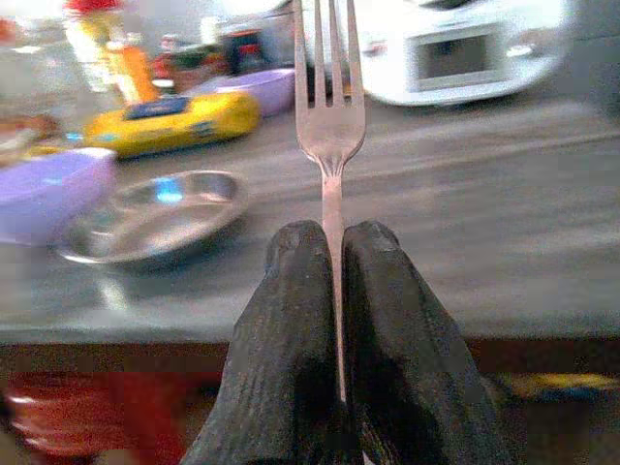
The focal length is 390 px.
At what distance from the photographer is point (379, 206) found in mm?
330

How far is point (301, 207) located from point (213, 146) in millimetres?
281

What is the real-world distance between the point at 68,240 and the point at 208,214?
114 mm

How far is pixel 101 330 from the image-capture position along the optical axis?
265 millimetres

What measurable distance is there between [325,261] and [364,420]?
0.029 meters

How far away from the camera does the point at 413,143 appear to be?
0.446m

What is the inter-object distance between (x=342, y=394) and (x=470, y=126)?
451 millimetres

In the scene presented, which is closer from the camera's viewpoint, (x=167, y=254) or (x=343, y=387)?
(x=343, y=387)

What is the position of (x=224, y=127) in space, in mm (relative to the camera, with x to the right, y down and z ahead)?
(-120, -140, 550)

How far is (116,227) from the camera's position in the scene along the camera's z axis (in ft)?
1.175

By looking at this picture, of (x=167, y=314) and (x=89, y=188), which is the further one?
(x=89, y=188)

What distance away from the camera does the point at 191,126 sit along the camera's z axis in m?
0.547

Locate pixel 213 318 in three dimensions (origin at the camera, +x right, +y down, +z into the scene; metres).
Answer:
(-0.061, 0.057, 0.248)

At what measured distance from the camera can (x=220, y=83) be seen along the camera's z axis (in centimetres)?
74.2

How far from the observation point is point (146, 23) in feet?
2.712

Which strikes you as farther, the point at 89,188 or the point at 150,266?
the point at 89,188

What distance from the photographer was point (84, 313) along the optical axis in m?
0.279
